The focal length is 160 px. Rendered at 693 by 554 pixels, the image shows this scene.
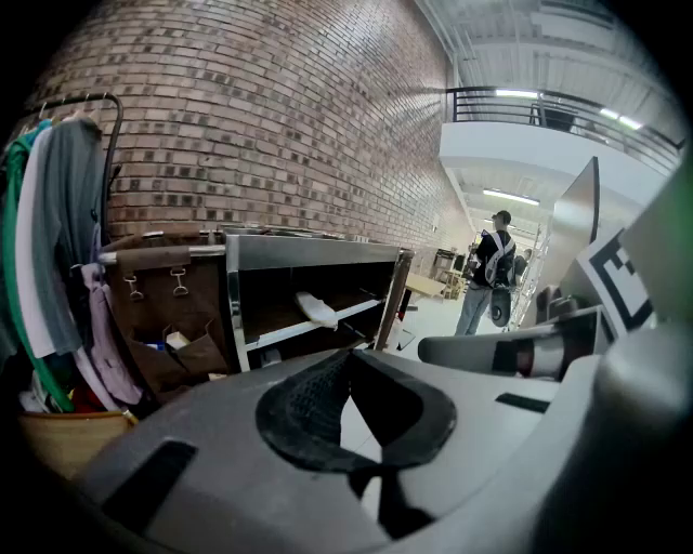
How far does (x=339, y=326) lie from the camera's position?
109.6 centimetres

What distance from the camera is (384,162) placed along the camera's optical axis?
4.312 ft

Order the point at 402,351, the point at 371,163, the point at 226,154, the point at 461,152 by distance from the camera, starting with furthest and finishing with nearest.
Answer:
the point at 461,152 → the point at 402,351 → the point at 371,163 → the point at 226,154

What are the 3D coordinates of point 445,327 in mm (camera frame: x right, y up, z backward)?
(1589, -844, -2337)

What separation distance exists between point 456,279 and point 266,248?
4.589 m

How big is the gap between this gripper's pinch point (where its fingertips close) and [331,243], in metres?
0.403

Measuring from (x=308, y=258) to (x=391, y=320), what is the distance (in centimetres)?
92.2

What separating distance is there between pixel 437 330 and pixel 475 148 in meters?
3.035

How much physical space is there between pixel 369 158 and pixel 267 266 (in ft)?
4.237

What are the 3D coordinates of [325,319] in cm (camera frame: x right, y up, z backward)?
(-8.0, -16.3, -58.2)

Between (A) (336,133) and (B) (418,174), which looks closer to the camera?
(A) (336,133)

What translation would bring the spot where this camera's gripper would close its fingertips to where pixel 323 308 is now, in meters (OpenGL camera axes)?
(-0.104, -0.081, -0.527)

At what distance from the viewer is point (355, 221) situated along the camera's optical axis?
129.0 cm

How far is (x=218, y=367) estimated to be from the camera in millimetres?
330

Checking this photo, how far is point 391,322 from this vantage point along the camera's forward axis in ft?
3.839

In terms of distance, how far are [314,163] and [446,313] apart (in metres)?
3.231

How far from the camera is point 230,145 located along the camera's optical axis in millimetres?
524

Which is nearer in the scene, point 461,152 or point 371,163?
point 371,163

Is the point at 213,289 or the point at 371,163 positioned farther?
the point at 371,163

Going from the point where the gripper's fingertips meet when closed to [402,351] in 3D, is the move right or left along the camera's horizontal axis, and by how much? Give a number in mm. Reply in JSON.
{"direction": "right", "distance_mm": 604}

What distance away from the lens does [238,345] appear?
35.6 cm

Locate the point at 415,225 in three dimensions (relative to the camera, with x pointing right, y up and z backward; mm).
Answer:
(982, 721, -2199)

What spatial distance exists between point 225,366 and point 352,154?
137.8cm

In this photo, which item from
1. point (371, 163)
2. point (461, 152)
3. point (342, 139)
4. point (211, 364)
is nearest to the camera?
point (211, 364)

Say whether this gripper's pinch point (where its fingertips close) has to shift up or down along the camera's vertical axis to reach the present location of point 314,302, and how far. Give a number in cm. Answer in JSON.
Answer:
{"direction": "down", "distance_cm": 6.1}

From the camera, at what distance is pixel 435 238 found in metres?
3.236

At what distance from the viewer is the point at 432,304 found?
123.58 inches
